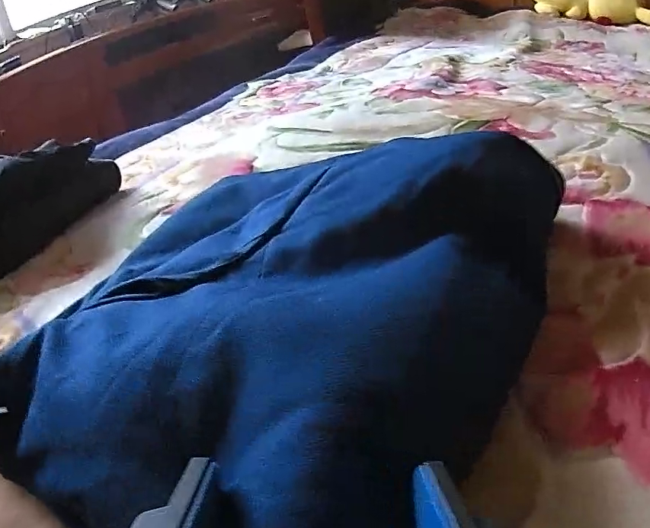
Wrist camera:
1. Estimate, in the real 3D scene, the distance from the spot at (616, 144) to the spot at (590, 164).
around 8.7 cm
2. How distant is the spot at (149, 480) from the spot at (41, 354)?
around 9.3 cm
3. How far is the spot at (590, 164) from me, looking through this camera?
around 40.4 cm
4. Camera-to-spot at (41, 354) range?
around 19.3 cm
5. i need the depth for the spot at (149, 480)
around 14.4 cm
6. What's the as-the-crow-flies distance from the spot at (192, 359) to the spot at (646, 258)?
around 28.8 cm
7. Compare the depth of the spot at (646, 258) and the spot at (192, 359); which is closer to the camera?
the spot at (192, 359)
